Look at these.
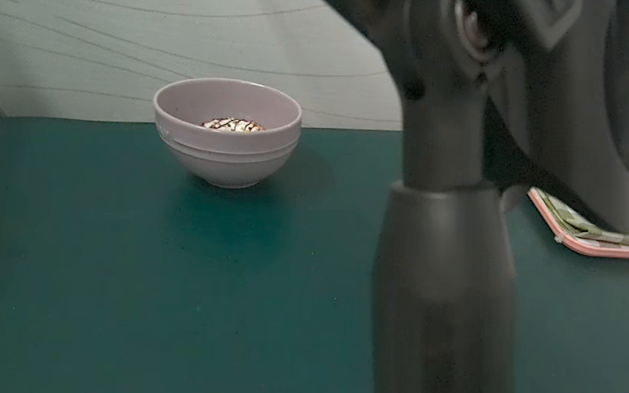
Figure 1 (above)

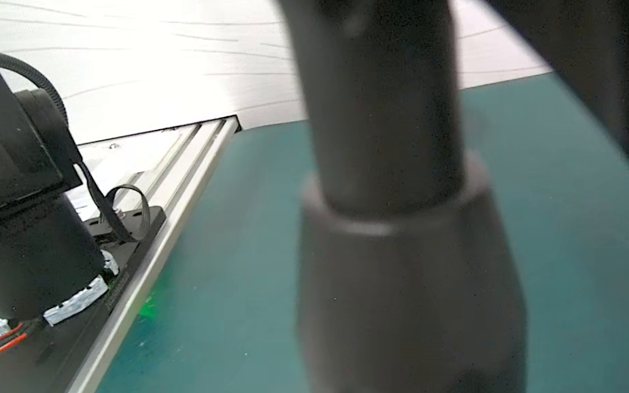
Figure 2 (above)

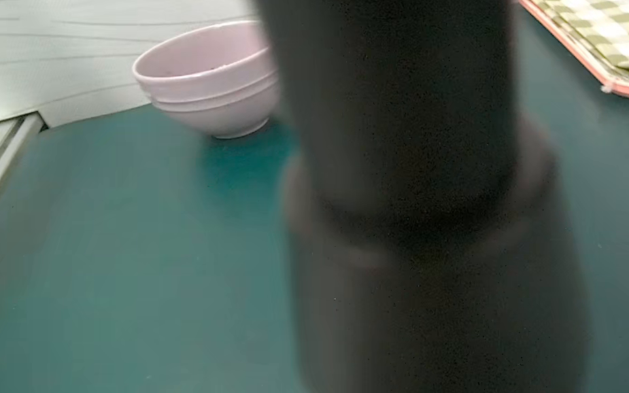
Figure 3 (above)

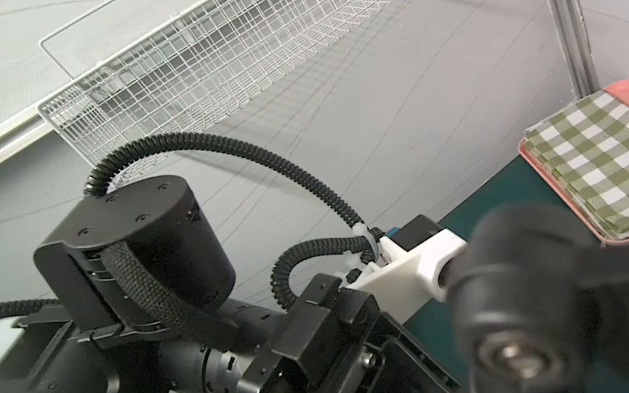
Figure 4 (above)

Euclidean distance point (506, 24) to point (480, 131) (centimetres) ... 16.0
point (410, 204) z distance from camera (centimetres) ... 74.1
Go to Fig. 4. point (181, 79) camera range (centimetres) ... 61.0
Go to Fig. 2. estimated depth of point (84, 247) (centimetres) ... 33.1
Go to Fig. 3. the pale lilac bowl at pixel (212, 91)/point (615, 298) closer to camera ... point (615, 298)
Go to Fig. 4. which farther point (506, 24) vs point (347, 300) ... point (506, 24)
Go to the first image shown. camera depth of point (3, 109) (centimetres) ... 54.7
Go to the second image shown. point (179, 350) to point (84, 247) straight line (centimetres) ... 8.9
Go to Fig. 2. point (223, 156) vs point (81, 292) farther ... point (223, 156)
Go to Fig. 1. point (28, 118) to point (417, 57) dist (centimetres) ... 54.0
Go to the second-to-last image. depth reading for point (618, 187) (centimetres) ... 25.6
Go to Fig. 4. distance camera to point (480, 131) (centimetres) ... 72.7
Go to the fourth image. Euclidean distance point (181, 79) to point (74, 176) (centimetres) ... 16.9
